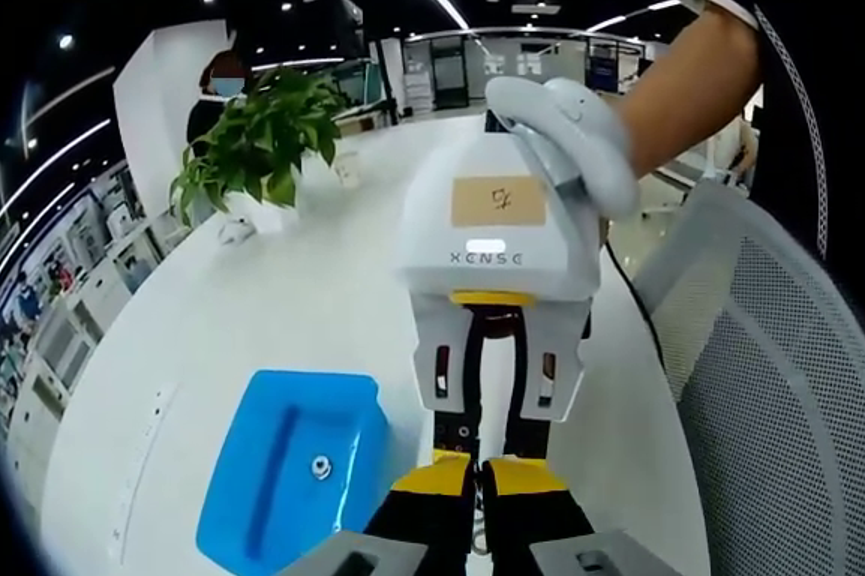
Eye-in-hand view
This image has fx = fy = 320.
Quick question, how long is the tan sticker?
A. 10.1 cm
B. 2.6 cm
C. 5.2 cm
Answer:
B. 2.6 cm
